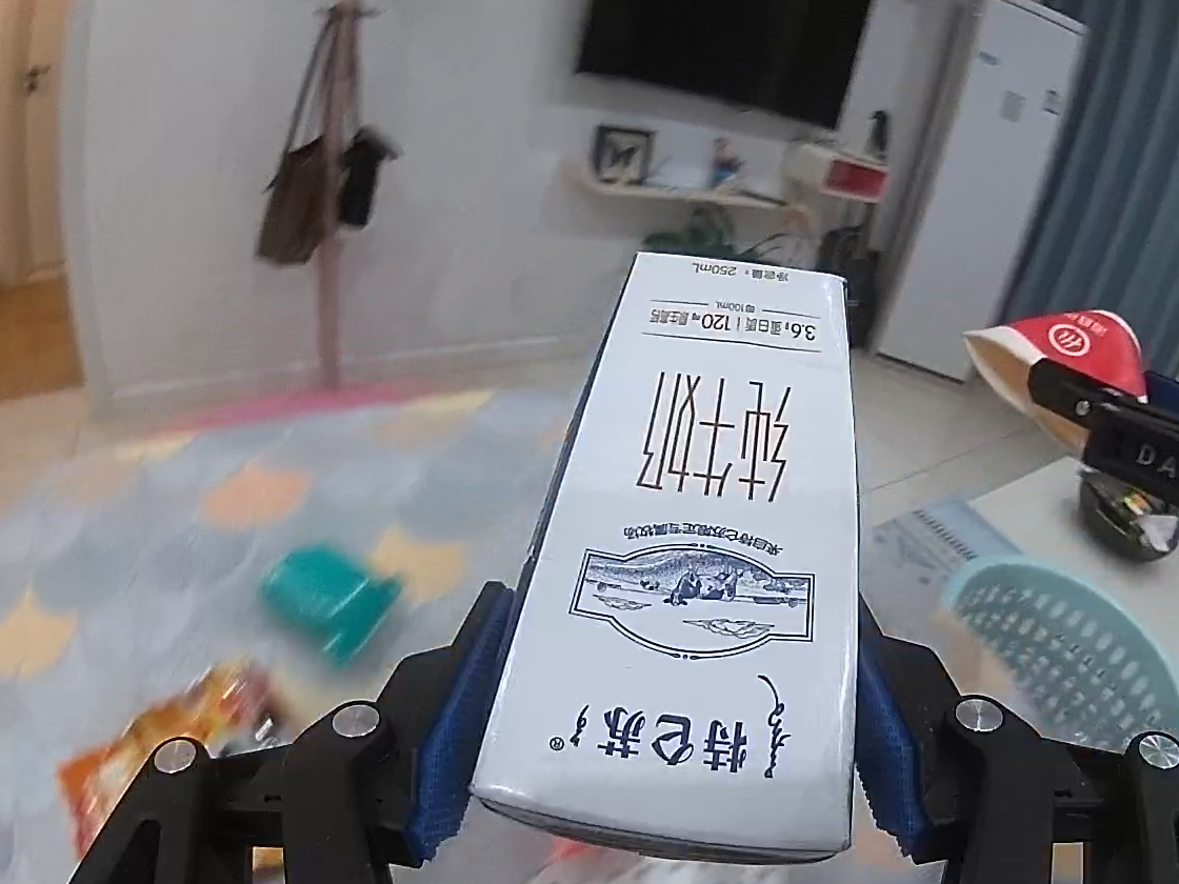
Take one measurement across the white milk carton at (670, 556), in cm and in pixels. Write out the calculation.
Actual span ≈ 5.4 cm
Edge pixels: (533, 541), (858, 578)
Span in pixels = √((858 − 533)² + (578 − 541)²) = 327 px
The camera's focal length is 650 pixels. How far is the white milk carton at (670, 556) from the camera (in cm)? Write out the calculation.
Depth = focal length × actual span / span in pixels = 650 × 5.4 / 327 = 10.7 cm
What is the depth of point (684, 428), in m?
0.121
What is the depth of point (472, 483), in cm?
32.6
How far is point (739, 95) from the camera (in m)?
1.841
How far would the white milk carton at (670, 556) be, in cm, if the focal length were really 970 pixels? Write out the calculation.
Depth = focal length × actual span / span in pixels = 970 × 5.4 / 327 = 16.0 cm
